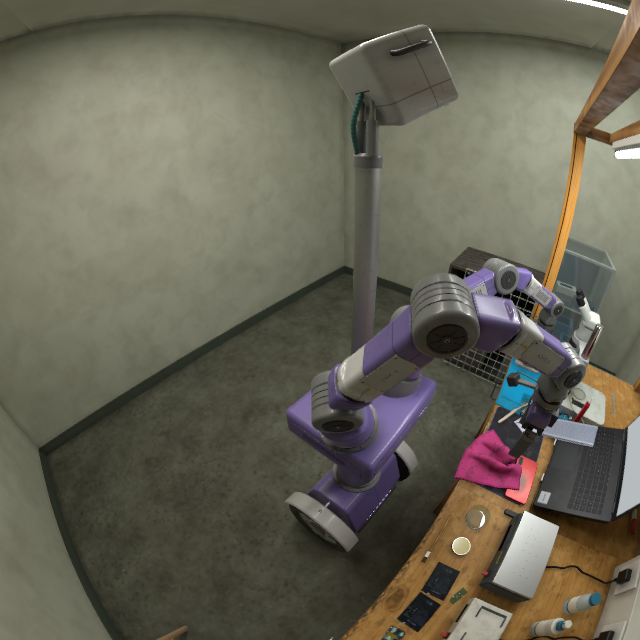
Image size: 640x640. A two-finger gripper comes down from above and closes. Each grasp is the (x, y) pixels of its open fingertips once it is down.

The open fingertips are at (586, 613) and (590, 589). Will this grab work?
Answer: Yes

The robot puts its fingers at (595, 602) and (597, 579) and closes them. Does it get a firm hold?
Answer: No

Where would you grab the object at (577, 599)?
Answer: [[578, 613], [596, 589]]

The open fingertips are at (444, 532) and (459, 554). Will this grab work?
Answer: No

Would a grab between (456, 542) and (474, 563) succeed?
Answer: No

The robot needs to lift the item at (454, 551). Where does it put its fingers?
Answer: [[453, 535], [468, 557]]

